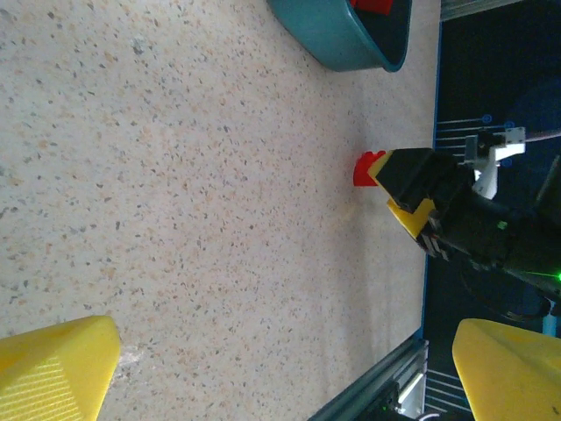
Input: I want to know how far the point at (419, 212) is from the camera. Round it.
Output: approx. 38cm
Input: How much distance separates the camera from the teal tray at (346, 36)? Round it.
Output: approx. 26cm
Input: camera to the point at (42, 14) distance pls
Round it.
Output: approx. 14cm
